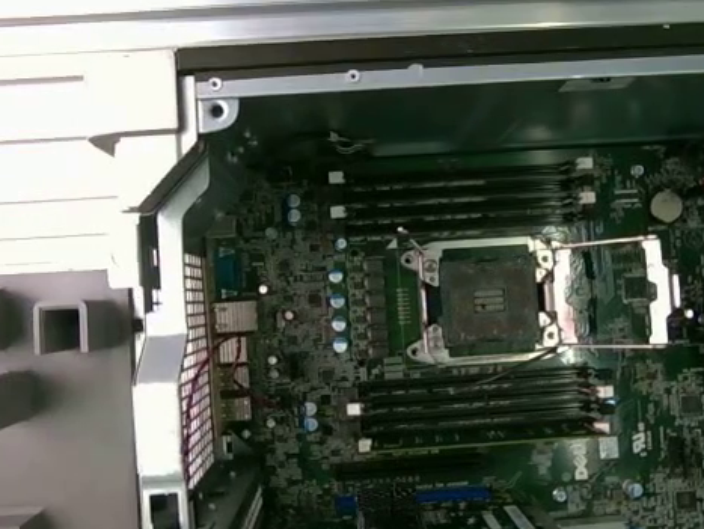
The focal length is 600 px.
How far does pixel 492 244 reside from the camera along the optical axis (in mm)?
363

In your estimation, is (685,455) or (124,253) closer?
(124,253)

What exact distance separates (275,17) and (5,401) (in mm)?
288

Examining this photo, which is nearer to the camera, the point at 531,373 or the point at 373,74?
the point at 373,74

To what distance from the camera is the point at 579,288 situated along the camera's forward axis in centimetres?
36.4

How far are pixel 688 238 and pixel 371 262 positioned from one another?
19.8 centimetres

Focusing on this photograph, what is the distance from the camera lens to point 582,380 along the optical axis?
0.358 metres

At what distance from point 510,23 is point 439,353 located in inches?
8.66

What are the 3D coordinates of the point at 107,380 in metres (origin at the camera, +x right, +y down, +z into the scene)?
(-0.153, 0.073, 0.371)

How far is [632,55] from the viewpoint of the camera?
0.219 meters

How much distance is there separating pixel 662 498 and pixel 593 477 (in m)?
0.046

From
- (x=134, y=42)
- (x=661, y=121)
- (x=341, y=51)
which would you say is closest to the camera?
(x=341, y=51)

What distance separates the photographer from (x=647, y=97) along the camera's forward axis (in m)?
0.257

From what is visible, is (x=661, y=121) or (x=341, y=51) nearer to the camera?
(x=341, y=51)

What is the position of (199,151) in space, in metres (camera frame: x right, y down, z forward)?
(-0.057, -0.042, 0.224)

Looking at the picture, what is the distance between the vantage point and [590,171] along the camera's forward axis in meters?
0.352

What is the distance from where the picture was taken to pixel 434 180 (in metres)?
0.364

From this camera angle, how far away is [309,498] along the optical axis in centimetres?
35.4

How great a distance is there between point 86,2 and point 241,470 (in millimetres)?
312

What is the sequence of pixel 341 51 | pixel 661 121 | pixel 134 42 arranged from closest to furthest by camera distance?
pixel 341 51 < pixel 661 121 < pixel 134 42

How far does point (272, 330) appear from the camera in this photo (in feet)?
1.178

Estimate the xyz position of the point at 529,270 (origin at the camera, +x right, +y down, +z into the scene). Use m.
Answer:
(0.107, 0.004, 0.361)

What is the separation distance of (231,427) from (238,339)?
0.183 feet
